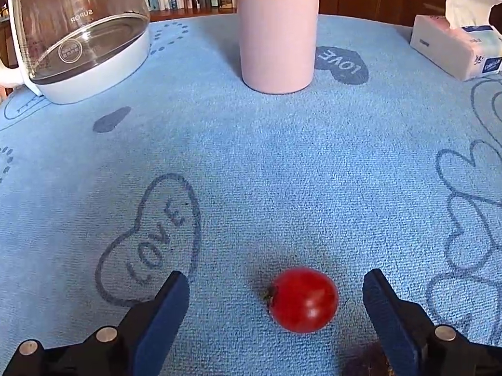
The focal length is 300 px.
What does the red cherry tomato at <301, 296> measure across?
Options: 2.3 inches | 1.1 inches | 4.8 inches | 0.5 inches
1.1 inches

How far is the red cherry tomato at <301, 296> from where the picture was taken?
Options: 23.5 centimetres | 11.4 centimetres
11.4 centimetres

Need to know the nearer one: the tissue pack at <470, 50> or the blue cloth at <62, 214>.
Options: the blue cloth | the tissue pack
the blue cloth

